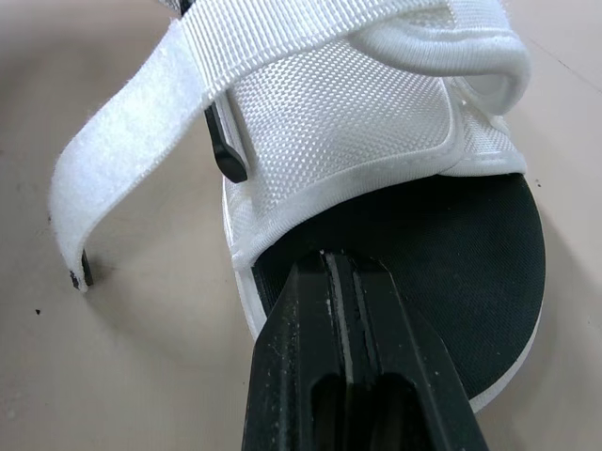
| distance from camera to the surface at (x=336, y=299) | 2.6 inches |
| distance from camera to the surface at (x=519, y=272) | 4.0 inches |
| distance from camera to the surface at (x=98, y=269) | 4.3 inches |
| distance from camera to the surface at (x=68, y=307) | 4.0 inches |
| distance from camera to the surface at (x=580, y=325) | 4.2 inches |
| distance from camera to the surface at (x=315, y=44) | 2.6 inches |
